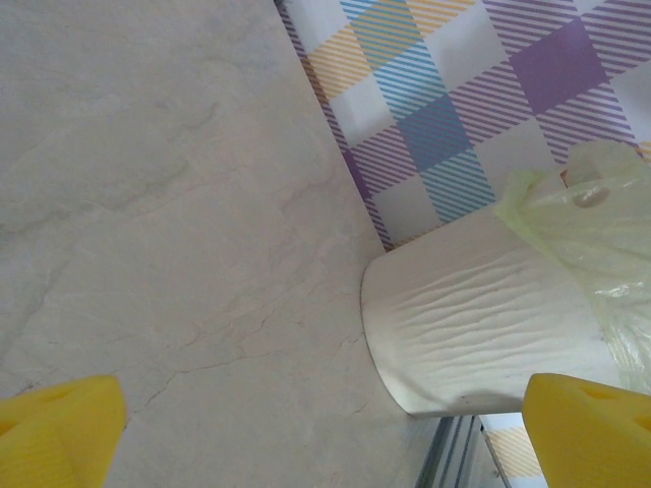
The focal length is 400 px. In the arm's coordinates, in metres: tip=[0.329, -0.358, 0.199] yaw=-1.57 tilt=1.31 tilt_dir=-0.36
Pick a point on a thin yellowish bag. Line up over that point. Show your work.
Thin yellowish bag: pixel (600, 234)
Where the gripper would land: (10, 478)
Error right in the picture ≈ 0.269 m
Error up in the picture ≈ 0.181 m
Picture right, in the arm's axes = (cos(yaw), sin(yaw)) = (cos(-1.57), sin(-1.57)) = (0.001, -1.000)
Picture up, in the arm's axes = (-sin(yaw), cos(yaw)) = (1.000, 0.001)
Move = error right × picture right + error up × picture up = 0.269 × (0.001, -1.000) + 0.181 × (1.000, 0.001) = (0.181, -0.269) m
Goal = tip + move = (0.329, -0.358) + (0.181, -0.269) = (0.510, -0.627) m
Distance to move = √(0.181² + (-0.269)²) = 0.324 m
Already lined up (within 0.02 m)? 0.324 ≥ 0.02, so no
